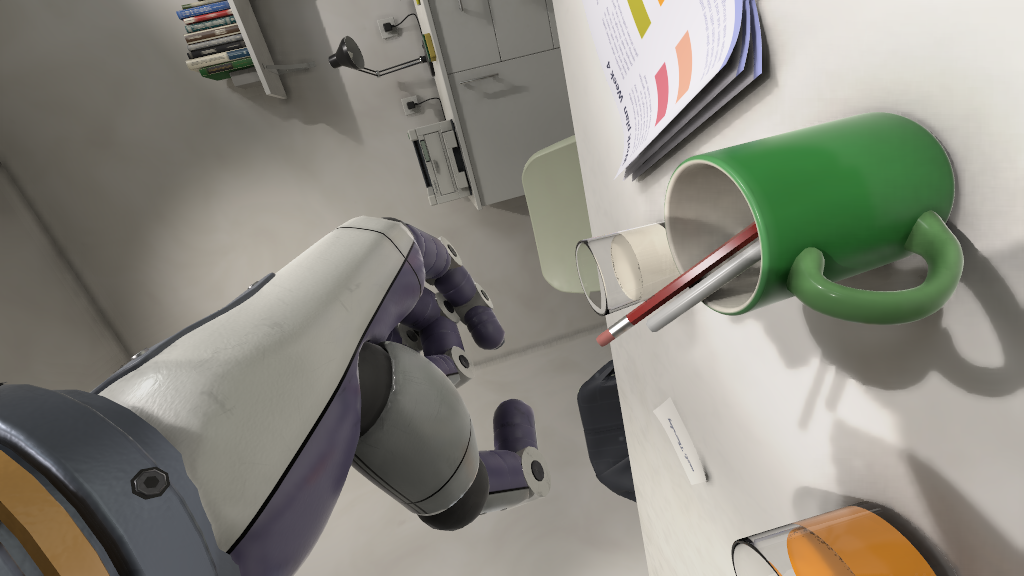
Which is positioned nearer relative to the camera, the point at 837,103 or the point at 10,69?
the point at 837,103

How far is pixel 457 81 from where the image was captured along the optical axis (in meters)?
1.82

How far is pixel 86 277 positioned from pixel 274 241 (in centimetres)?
95.9

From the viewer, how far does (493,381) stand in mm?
2703

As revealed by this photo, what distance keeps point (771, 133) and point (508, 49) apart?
1.79 meters

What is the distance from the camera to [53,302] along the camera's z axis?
2109mm

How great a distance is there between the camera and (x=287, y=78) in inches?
85.35

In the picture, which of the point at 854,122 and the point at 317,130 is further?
the point at 317,130

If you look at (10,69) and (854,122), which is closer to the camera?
(854,122)

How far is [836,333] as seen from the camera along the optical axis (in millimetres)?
272

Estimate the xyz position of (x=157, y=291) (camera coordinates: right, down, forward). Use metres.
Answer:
(-1.955, 0.019, 2.378)

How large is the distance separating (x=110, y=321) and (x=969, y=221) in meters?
3.27

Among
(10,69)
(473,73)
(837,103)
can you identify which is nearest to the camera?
(837,103)

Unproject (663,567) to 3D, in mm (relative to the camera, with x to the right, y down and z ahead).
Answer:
(299, 551, 850)

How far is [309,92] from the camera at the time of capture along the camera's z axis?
7.239 feet

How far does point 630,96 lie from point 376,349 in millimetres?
425

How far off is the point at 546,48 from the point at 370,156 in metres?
1.10

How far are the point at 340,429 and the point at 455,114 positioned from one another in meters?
1.94

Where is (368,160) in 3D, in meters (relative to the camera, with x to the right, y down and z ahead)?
(-0.788, -0.700, 2.368)

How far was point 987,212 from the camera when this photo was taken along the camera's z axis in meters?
0.18

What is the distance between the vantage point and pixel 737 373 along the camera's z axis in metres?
0.40

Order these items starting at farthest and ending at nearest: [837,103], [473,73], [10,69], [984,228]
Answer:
[10,69] > [473,73] > [837,103] > [984,228]

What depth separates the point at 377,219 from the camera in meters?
0.13
